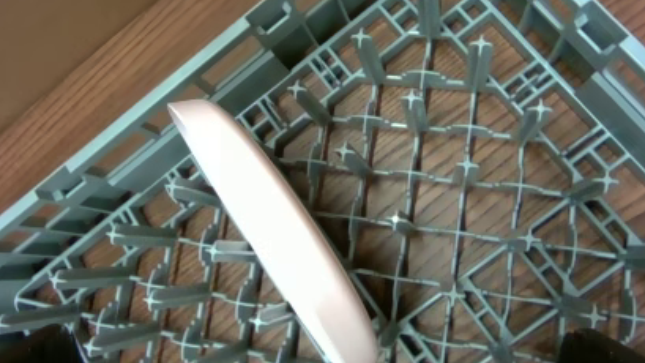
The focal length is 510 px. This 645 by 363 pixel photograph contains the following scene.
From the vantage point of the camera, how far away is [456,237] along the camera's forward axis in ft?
1.204

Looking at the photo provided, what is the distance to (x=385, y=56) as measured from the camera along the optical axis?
0.395 metres

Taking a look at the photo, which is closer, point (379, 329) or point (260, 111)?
point (379, 329)

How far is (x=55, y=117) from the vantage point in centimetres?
47.7

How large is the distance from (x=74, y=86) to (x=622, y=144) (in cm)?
46.1

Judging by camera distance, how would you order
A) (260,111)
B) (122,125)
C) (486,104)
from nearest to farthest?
(122,125) < (486,104) < (260,111)

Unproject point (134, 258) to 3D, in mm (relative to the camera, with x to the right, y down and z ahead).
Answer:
(-158, 64, 429)

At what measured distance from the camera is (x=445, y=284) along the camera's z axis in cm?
35.9

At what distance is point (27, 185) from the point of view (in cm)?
47.3

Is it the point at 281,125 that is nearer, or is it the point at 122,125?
the point at 122,125

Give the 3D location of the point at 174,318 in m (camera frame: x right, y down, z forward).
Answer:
(-0.120, 0.110, 0.414)

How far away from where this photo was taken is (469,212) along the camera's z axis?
0.369 metres

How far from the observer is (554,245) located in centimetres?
34.6

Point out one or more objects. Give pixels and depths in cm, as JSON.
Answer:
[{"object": "pink plate", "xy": [275, 240], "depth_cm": 20.3}, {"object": "grey rack", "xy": [606, 59], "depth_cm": 29.6}]

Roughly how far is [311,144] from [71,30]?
9.30 inches

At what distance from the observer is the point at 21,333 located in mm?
424

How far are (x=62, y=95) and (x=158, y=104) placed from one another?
197mm

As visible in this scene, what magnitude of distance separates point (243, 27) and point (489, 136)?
0.625ft
